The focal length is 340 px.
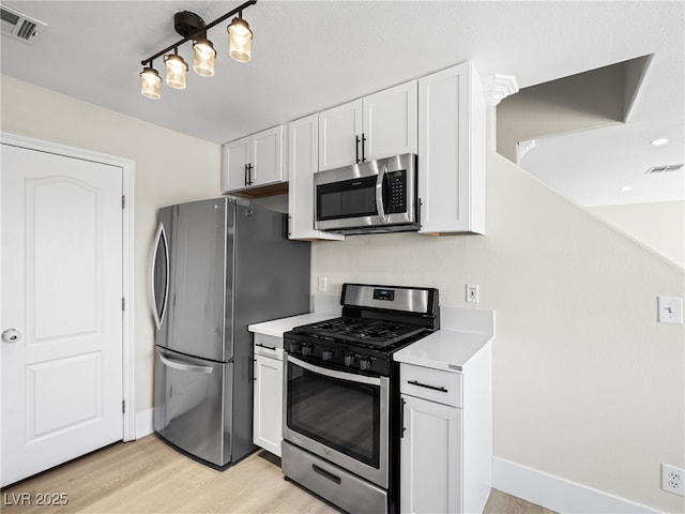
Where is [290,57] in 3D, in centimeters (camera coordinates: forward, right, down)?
(188, -29, -110)

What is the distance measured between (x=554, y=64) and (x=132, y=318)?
10.8ft

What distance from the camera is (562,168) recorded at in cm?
396

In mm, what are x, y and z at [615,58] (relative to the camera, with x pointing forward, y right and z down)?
(1812, 1451, -1053)

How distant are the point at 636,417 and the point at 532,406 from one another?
470 millimetres

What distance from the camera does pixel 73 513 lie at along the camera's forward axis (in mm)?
1860

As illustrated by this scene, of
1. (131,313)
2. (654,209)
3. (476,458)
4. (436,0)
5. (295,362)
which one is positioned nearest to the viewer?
(436,0)

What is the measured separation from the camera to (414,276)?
8.00 ft

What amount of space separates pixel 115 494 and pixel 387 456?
65.3 inches

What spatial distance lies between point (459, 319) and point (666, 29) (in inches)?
69.0

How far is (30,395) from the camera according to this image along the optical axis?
2170mm

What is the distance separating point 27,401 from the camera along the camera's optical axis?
216 cm

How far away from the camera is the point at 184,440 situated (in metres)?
2.45

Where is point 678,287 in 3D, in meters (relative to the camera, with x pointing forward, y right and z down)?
(1.67, 1.64, 0.15)

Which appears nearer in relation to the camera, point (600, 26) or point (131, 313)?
point (600, 26)

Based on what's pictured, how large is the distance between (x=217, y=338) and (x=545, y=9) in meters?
2.49

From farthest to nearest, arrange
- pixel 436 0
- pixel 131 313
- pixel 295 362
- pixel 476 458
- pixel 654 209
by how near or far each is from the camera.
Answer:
1. pixel 654 209
2. pixel 131 313
3. pixel 295 362
4. pixel 476 458
5. pixel 436 0

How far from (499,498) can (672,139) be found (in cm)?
322

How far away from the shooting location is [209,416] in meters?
2.33

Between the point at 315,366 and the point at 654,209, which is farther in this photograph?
the point at 654,209

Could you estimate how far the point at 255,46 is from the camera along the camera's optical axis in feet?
5.87

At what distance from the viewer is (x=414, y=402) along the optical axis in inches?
65.2

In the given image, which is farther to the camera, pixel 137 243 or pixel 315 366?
pixel 137 243
